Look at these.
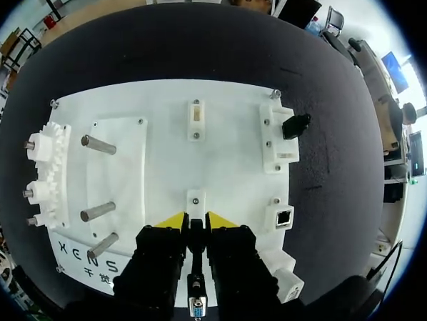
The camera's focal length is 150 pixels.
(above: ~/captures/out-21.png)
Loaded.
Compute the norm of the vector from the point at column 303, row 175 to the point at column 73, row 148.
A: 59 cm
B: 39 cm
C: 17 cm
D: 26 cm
D
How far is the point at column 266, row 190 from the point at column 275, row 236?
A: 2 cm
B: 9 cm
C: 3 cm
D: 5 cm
D
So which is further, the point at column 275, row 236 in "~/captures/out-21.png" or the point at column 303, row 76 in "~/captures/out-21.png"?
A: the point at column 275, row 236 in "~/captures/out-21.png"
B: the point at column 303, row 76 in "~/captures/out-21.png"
B
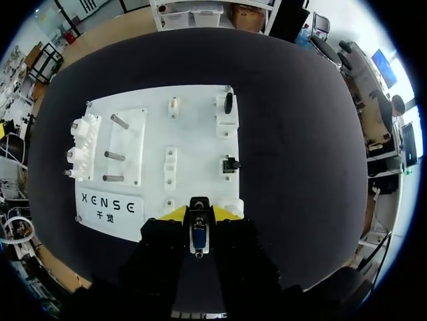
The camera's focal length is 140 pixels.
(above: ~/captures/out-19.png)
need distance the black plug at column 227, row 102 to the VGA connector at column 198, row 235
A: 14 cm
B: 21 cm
A
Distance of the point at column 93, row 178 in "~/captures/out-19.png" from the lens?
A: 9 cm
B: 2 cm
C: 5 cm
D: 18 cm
D
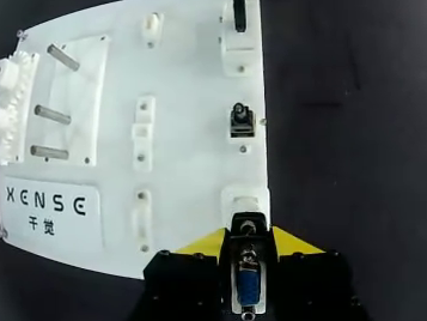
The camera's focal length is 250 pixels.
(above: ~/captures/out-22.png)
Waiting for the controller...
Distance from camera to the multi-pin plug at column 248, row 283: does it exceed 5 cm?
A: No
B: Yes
B
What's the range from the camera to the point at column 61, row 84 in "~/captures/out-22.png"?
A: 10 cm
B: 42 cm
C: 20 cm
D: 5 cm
C
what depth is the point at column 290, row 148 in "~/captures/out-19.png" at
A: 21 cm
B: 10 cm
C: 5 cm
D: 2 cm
A
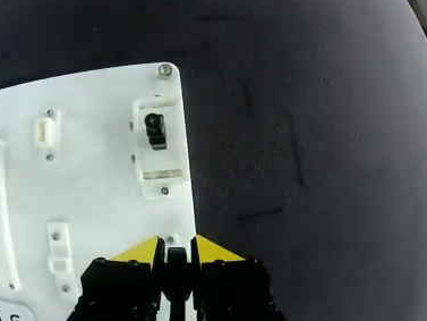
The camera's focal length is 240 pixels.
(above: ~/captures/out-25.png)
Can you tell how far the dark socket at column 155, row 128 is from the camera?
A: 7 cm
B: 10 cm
B
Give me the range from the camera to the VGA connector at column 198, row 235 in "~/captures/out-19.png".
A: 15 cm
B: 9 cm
B
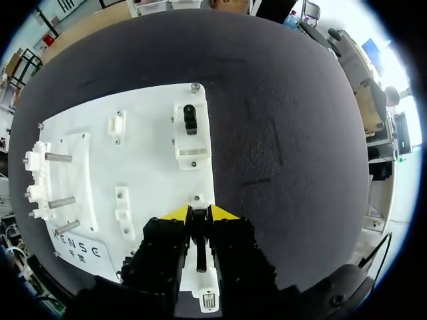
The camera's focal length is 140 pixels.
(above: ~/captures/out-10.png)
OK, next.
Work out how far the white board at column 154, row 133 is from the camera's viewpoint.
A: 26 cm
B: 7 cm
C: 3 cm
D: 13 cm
D
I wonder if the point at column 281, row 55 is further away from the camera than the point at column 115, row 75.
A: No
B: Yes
B
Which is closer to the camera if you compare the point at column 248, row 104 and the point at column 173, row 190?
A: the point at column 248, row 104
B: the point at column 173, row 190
B
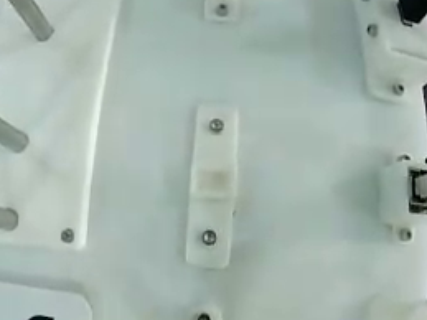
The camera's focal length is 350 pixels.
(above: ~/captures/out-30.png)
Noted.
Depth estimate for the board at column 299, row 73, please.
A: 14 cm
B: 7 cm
A
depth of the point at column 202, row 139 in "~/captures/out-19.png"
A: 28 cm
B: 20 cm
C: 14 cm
B
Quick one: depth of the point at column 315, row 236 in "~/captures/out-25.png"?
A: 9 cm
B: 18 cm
B
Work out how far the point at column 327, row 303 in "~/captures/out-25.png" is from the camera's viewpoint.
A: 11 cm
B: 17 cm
B
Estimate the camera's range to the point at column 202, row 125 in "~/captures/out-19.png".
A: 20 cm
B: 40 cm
A
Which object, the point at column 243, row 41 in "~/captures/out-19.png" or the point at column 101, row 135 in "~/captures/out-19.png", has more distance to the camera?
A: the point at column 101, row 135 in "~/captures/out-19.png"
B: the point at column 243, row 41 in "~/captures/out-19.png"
B
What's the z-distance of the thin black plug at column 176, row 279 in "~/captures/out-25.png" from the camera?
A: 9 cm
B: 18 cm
A
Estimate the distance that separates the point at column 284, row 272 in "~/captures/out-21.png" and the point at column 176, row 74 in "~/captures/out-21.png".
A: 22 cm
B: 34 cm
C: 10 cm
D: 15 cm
A
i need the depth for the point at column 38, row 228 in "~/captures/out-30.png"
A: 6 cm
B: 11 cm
B
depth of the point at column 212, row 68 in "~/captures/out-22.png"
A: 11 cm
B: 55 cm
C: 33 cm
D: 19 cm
D
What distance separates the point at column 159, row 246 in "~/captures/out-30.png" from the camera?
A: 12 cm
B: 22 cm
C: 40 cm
A
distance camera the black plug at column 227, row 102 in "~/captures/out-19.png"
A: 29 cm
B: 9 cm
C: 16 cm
C
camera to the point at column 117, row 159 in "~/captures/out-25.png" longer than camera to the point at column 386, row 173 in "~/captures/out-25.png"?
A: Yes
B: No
B
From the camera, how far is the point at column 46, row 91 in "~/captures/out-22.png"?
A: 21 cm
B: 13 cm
A
